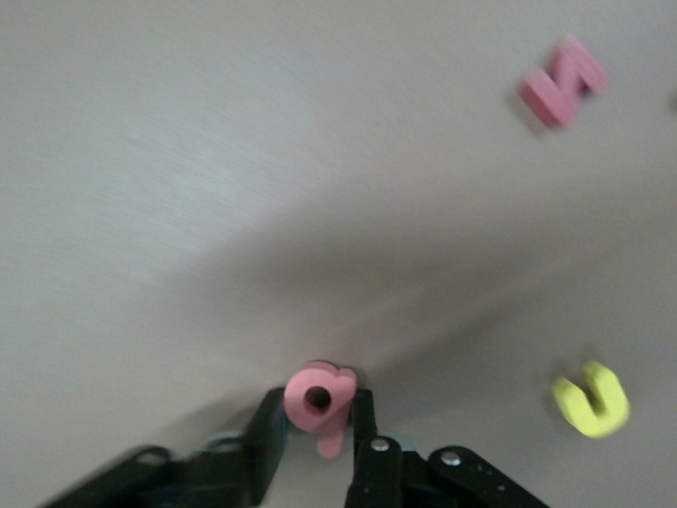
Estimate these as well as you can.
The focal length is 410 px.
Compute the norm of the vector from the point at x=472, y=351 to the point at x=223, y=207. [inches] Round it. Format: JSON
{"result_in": 4}
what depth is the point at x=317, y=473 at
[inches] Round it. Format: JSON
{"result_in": 6}
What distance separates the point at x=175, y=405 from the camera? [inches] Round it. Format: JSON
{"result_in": 6}
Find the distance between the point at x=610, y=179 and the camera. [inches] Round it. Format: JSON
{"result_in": 6}
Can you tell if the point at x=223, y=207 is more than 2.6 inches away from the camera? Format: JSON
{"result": true}
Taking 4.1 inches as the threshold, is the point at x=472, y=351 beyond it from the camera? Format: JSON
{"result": true}
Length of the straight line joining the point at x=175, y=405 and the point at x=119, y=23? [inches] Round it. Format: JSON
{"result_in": 5}
